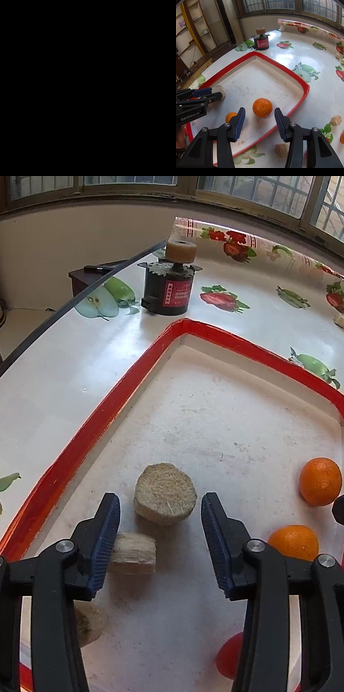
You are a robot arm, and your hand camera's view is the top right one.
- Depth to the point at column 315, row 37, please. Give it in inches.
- around 12.9 inches
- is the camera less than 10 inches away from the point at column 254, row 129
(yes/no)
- yes
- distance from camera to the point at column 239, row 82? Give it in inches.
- around 8.3 inches
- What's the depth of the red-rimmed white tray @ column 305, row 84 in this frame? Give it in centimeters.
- around 14.6 centimeters
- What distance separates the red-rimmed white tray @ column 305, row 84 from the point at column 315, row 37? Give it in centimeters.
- around 41.1 centimeters
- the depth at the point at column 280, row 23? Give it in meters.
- around 0.355 meters
